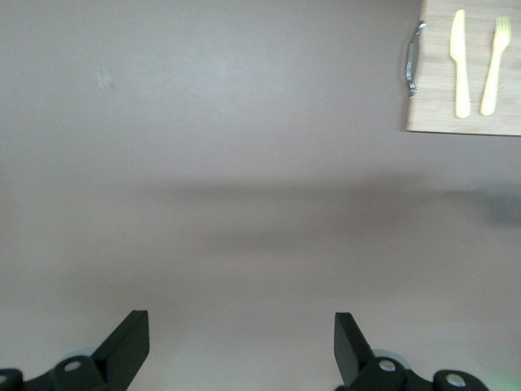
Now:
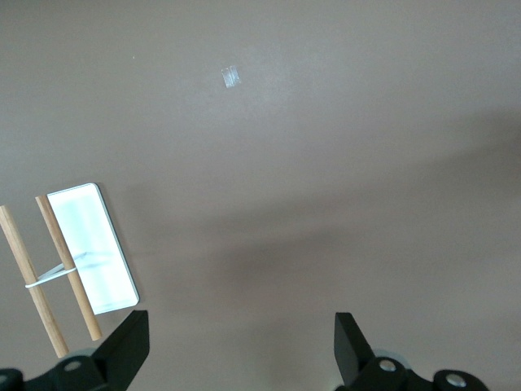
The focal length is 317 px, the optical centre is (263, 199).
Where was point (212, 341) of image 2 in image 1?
[43, 337]
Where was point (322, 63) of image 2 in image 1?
[201, 91]
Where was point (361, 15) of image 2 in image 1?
[247, 56]
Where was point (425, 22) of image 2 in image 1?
[303, 81]
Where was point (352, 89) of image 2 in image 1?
[225, 123]
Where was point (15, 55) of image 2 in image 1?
out of view
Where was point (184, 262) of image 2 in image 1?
[24, 253]
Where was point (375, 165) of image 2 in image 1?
[235, 199]
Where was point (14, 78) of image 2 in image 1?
out of view
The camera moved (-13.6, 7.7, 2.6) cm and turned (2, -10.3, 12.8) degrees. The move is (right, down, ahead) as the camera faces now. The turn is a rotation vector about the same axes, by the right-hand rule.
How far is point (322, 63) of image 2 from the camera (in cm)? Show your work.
Same point in image 1: (201, 91)
Lens distortion: small
Without the rotation = (201, 91) rotated by (-2, 10.3, -12.8) degrees = (238, 115)
Parallax in x = 238 - 322 = -84 px
Pixels from centre = 238 - 263 = -25 px
Depth = (focal length * move right - pixels from centre * move ahead) / parallax = (317 * (-13.6) - (-25) * 2.6) / (-84) = (-4311.2 - (-65)) / (-84) = -4246.2 / (-84) = 50.5 cm
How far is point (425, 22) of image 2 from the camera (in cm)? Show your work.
Same point in image 1: (303, 81)
Lens distortion: small
Without the rotation = (303, 81) rotated by (-2, 10.3, -12.8) degrees = (334, 77)
Parallax in x = 334 - 425 = -91 px
Pixels from centre = 334 - 263 = 71 px
Depth = (focal length * move right - pixels from centre * move ahead) / parallax = (317 * (-13.6) - 71 * 2.6) / (-91) = (-4311.2 - 184.6) / (-91) = -4495.8 / (-91) = 49.4 cm
